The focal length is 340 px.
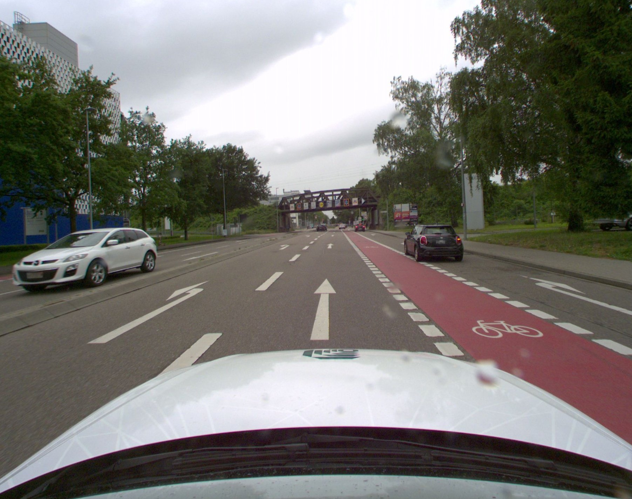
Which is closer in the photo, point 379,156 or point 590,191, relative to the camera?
point 590,191

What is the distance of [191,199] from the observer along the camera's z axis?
44.3 metres

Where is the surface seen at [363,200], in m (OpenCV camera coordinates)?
(9.59, -9.95, 68.10)

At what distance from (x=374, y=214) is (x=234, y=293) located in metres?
68.0

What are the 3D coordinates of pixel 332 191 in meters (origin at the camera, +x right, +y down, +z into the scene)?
(3.46, -12.63, 73.12)

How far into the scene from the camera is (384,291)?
762cm

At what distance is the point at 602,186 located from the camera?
11.0 m

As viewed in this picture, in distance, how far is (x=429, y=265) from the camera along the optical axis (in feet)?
38.0

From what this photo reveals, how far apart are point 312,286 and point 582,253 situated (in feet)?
33.0

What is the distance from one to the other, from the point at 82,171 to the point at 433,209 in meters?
47.0

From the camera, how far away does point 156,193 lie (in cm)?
3515

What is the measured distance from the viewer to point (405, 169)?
115 ft

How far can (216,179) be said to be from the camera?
172ft

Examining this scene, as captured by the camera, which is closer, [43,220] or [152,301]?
[152,301]

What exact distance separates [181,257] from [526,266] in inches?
650

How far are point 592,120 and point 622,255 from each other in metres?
4.34

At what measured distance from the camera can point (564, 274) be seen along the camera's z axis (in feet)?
30.4

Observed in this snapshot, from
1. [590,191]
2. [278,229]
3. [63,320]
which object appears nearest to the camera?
[63,320]

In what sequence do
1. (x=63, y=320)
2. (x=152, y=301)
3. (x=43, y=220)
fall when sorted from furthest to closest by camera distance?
1. (x=43, y=220)
2. (x=152, y=301)
3. (x=63, y=320)

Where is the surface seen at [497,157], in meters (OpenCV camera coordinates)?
(9.54, -4.78, 17.28)

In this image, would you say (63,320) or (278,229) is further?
(278,229)

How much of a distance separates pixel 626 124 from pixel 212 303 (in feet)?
42.2

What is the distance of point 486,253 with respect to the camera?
46.8 ft
